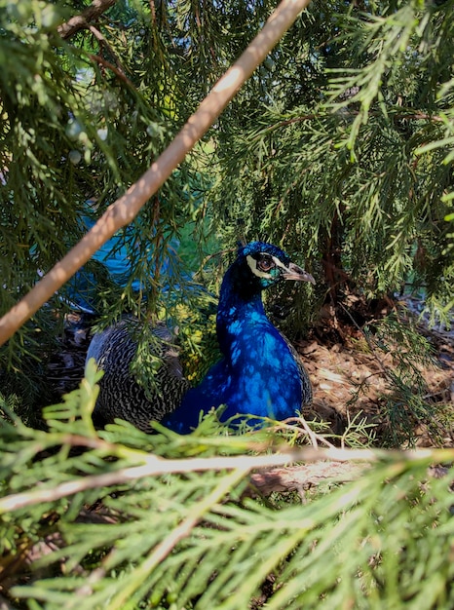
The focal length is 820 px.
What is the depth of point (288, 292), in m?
1.453
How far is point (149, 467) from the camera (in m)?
0.611
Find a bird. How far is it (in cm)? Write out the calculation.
Position in the image: (237, 371)
Edge pixels: (96, 422), (313, 282)
Apparent size = √((313 − 96)² + (422 − 282)²) = 258 px
Real size ≈ 37.0 cm
Depth = focal length × real size / apparent size = 820 × 37.0 / 258 = 117.6 cm
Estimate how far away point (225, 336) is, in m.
1.190
